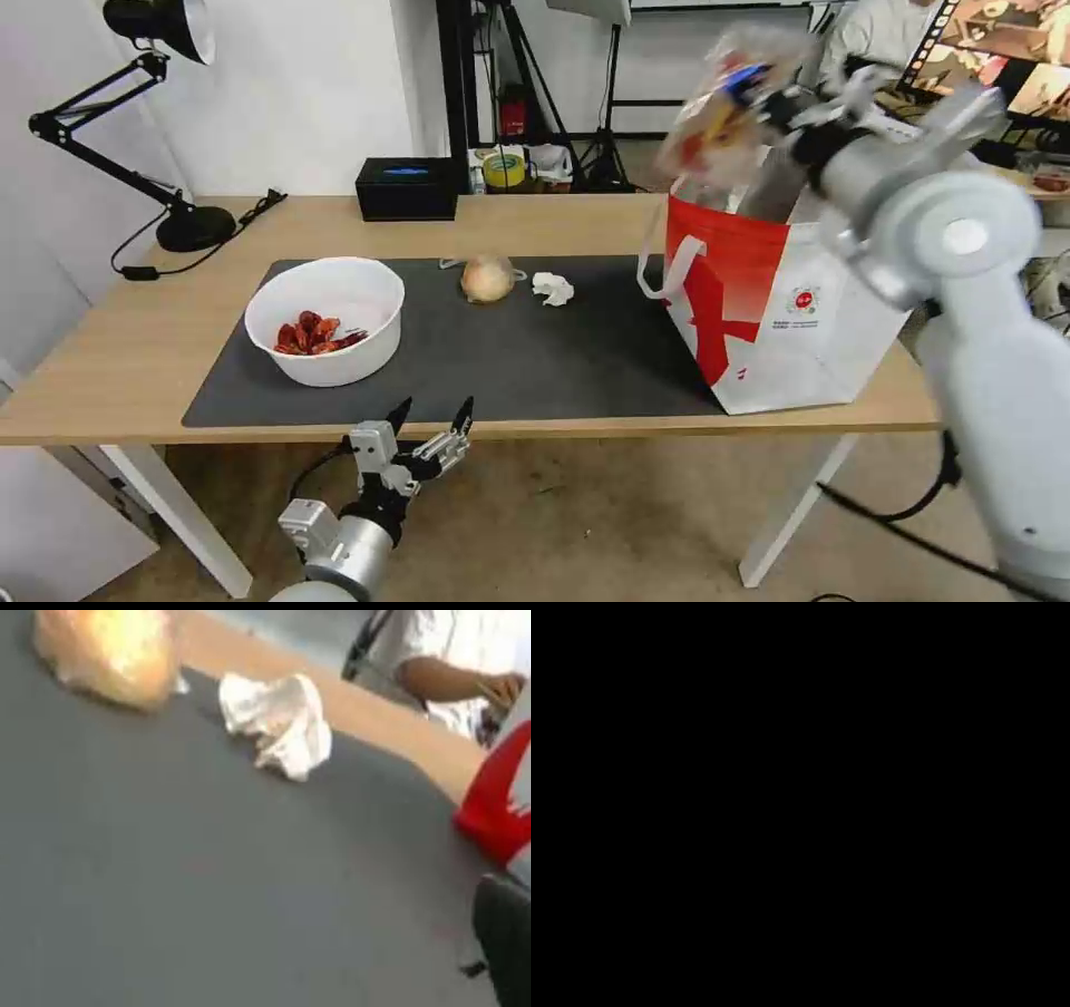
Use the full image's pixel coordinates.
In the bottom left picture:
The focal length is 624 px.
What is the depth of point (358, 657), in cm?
232.5
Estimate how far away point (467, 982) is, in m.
0.322
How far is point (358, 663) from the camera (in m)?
2.313
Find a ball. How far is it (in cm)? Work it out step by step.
Position in the image: (110, 627)
Opposite edges: (35, 629), (176, 626)
Size in the image = sqrt((176 - 35)^2 + (629 - 626)^2) = 141 px
Real size: about 8.8 cm
Distance = focal length * real size / size in the image = 624 * 8.8 / 141 = 38.9 cm
